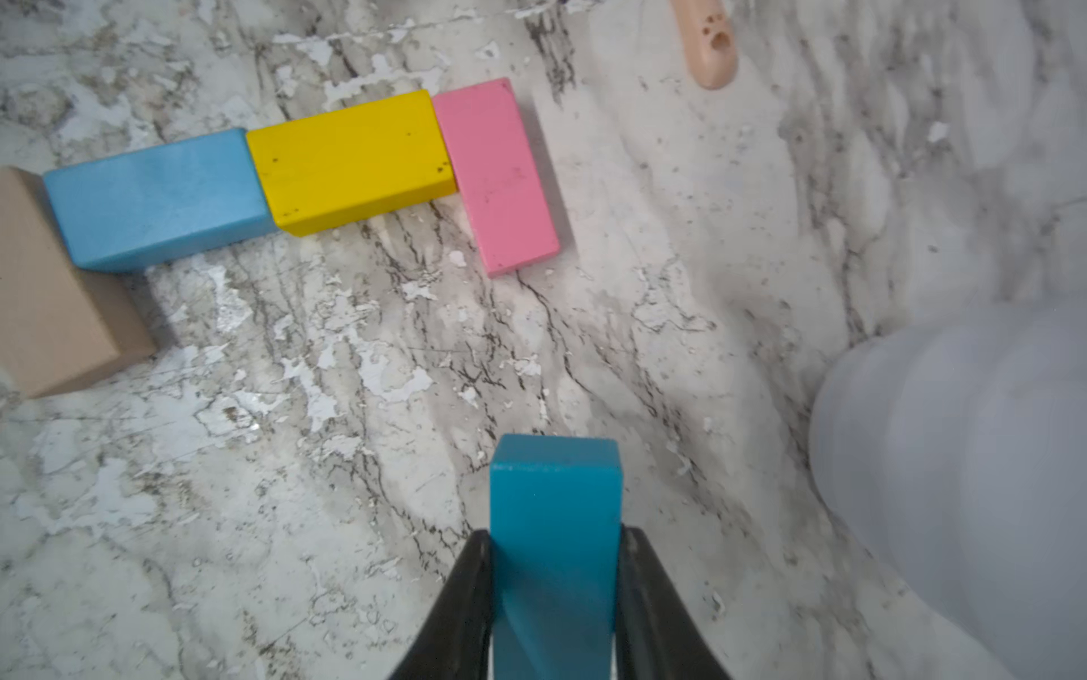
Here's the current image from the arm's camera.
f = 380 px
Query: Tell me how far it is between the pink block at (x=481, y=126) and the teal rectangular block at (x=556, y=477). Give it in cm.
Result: about 11 cm
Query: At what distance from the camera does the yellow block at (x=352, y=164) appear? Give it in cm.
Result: about 13 cm
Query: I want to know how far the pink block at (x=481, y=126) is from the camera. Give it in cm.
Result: about 13 cm
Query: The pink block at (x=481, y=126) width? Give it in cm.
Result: about 3 cm
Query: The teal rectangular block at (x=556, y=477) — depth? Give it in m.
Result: about 0.08 m
